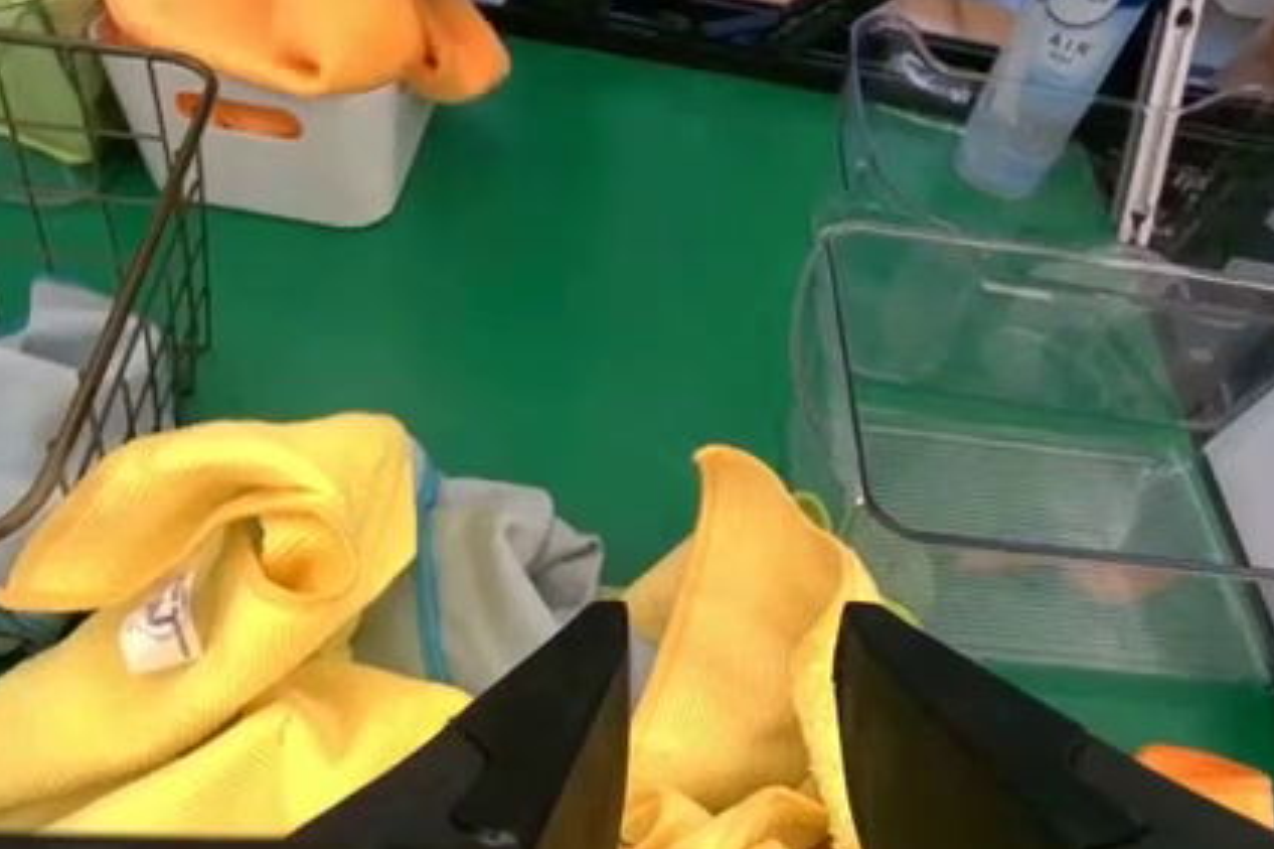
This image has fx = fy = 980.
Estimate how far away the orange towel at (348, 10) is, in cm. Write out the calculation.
Actual span ≈ 16.4 cm
Opposite edges: (107, 1), (481, 16)
Span in pixels = √((481 - 107)² + (16 - 1)²) = 374 px
Depth = focal length · actual span / span in pixels = 980 · 16.4 / 374 = 43.0 cm
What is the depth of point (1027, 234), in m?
0.584
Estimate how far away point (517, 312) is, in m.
0.482
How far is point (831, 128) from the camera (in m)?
0.621
